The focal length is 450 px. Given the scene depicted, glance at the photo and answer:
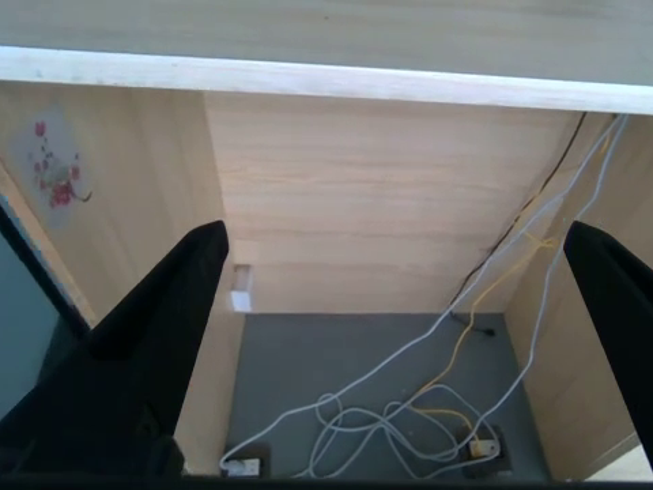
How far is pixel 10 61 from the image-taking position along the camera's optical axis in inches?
8.24

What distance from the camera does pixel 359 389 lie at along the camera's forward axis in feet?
3.78

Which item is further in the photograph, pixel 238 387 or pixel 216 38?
pixel 238 387

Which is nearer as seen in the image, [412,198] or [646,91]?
[646,91]

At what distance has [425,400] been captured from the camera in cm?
113.1

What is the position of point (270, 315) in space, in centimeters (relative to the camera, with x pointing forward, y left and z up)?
(129.0, 15.2, -19.7)

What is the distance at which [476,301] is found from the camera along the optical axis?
125.0cm

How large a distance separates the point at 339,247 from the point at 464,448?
22.32 inches

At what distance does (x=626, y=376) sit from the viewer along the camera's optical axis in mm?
99

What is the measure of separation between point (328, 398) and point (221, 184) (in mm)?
579

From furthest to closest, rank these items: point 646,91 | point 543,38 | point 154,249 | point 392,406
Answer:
point 392,406
point 154,249
point 543,38
point 646,91

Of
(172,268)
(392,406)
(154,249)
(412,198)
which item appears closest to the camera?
(172,268)

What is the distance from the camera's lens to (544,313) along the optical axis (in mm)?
1064

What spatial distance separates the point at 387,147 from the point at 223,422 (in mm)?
701

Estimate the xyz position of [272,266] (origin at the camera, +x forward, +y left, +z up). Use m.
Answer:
(1.146, 0.128, -0.054)

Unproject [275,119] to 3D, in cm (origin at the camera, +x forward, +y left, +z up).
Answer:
(85.1, 9.0, 22.9)

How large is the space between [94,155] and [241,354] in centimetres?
83.6

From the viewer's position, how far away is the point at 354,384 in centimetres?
116.0

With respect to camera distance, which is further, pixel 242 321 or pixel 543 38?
pixel 242 321

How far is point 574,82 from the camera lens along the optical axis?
0.20 m

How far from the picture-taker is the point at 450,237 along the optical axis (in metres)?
1.07

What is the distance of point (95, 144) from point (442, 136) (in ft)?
2.02

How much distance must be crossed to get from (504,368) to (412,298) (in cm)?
30.5
